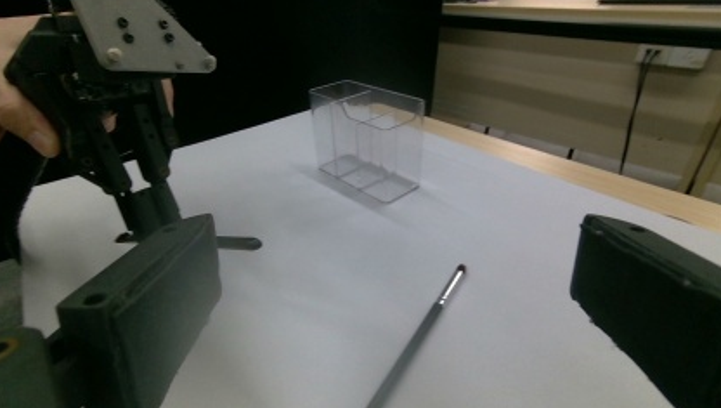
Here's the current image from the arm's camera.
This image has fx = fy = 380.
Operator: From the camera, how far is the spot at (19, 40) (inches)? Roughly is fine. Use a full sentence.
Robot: The spot at (19, 40) sits 8 inches from the camera.
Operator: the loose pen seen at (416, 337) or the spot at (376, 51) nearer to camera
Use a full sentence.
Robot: Between the loose pen seen at (416, 337) and the spot at (376, 51), the lens is nearest to the loose pen seen at (416, 337).
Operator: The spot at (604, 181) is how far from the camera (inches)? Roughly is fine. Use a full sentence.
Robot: In this image, the depth of the spot at (604, 181) is roughly 18 inches.
